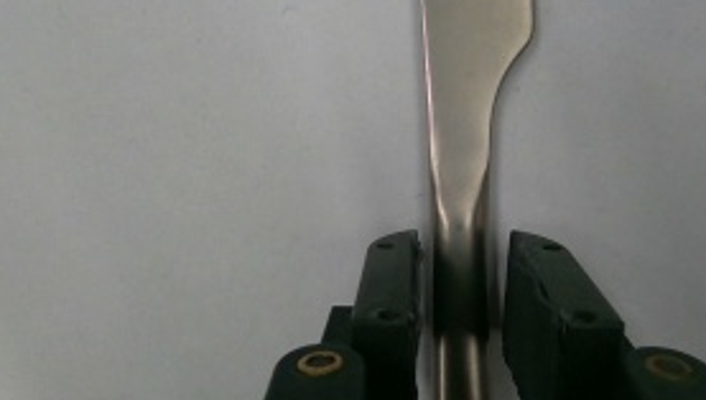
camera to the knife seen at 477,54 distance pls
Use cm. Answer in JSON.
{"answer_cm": 10.5}
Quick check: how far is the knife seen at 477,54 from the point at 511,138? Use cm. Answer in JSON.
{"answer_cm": 1.7}
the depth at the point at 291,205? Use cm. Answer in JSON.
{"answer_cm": 11.0}
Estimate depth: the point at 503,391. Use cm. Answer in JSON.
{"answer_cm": 9.2}
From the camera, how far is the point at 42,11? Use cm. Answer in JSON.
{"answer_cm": 11.3}
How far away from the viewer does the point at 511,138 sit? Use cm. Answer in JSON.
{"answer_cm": 10.6}
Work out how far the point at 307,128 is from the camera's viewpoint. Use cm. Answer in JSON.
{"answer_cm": 10.9}
